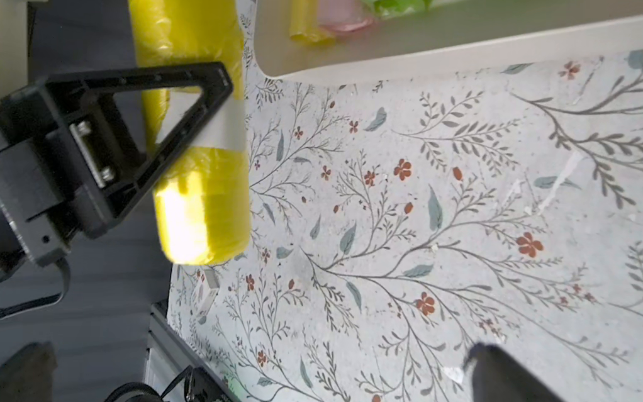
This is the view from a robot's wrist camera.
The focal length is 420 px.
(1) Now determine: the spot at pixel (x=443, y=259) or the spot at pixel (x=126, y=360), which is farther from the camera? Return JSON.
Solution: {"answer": "spot at pixel (x=126, y=360)"}
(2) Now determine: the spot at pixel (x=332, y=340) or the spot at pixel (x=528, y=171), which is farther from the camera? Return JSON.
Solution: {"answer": "spot at pixel (x=332, y=340)"}
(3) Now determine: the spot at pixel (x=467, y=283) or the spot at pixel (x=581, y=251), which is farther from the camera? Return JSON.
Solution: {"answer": "spot at pixel (x=467, y=283)"}
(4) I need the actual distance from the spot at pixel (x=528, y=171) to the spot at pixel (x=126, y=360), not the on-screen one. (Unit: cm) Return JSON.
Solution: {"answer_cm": 72.6}
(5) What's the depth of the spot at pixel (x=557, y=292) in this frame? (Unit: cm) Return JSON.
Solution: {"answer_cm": 27.9}
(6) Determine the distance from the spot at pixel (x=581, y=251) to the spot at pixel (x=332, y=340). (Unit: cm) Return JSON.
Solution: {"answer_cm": 22.4}
